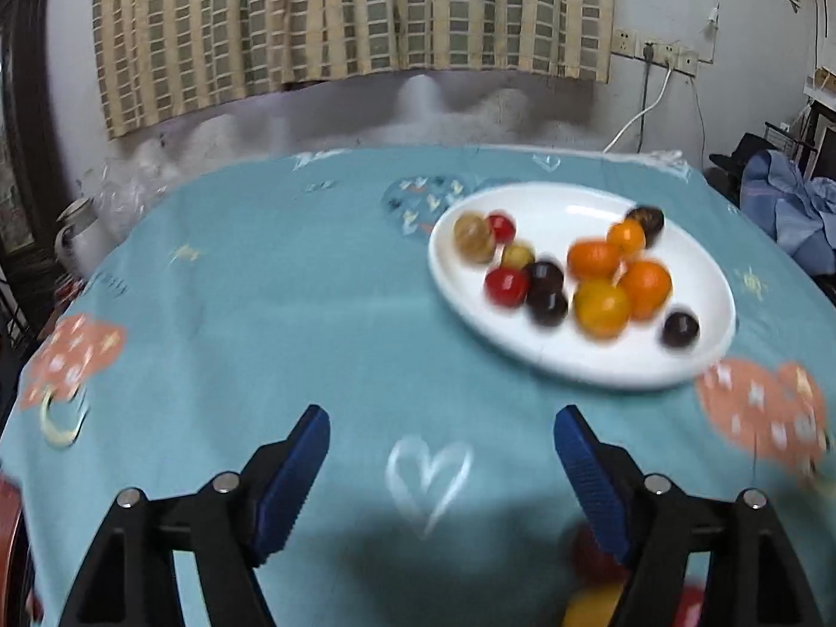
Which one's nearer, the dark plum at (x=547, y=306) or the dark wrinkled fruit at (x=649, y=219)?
dark plum
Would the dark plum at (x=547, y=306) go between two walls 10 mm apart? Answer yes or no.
No
